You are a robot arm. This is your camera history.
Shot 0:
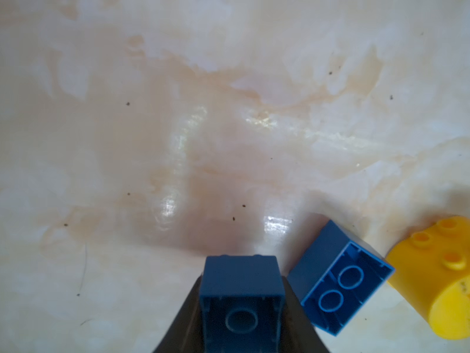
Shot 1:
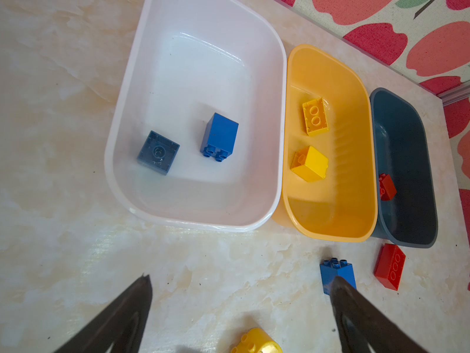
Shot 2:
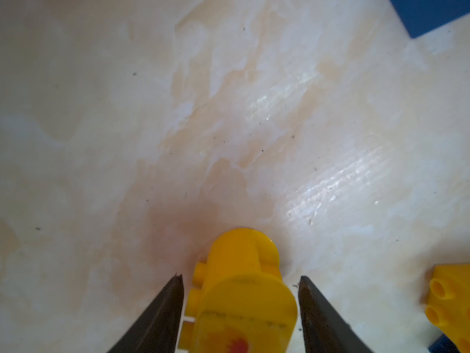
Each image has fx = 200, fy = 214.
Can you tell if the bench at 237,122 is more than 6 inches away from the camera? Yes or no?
no
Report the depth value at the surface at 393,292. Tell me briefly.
The surface at 393,292 sits about 4.4 inches away.
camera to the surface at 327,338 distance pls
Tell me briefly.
Roughly 2.5 inches from the viewpoint.
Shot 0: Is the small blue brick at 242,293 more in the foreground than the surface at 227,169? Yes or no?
yes
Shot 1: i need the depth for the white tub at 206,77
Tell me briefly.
Looks like 10.5 inches.
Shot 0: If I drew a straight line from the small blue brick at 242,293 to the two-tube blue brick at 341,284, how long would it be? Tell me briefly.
That's roughly 2.3 inches.
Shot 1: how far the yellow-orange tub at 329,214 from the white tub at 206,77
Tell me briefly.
About 10.6 inches apart.
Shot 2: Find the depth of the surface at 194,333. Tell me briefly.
3.0 inches, roughly.
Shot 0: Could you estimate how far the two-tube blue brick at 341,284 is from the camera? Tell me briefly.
Somewhere near 3.9 inches.
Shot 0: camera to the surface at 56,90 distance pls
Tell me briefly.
Maybe 3.6 inches.
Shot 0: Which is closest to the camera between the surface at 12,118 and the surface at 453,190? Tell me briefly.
The closer one is the surface at 12,118.
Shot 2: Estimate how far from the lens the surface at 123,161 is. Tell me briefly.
3.6 inches, roughly.
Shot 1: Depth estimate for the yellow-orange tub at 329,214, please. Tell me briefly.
About 12.5 inches.
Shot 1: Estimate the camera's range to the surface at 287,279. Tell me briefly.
The depth is 10.7 inches.
